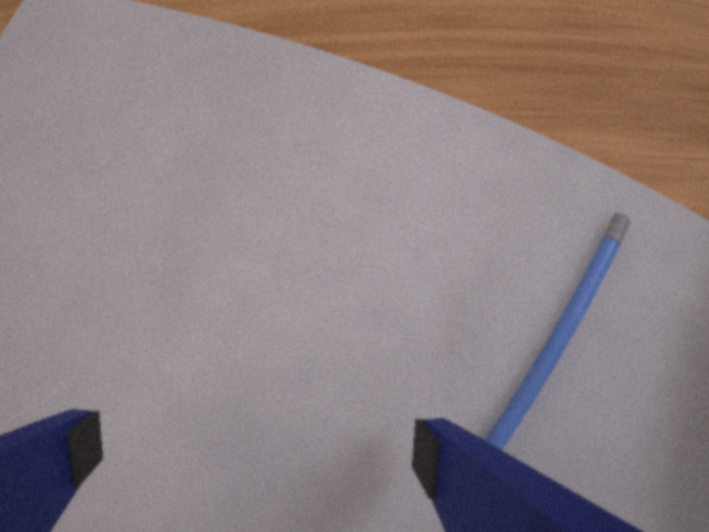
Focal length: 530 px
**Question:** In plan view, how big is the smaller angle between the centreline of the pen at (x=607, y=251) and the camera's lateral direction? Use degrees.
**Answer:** 57 degrees

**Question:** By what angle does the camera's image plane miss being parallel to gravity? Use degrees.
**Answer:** 81 degrees

